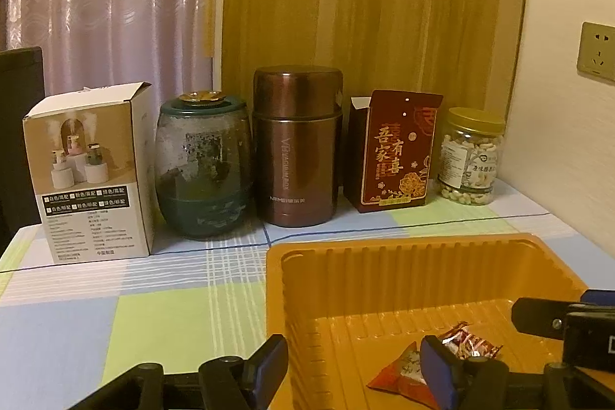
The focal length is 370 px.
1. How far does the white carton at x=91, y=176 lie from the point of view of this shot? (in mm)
Approximately 307 millimetres.
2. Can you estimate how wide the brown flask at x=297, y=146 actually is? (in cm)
About 10.5 centimetres across.
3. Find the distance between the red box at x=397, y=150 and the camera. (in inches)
Its depth is about 18.6 inches.
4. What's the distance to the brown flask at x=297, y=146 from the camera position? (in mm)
Roughly 418 millimetres.
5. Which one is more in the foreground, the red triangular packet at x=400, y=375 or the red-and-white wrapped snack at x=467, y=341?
That's the red triangular packet.
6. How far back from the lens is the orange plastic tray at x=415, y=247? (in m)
Maybe 0.327 metres.
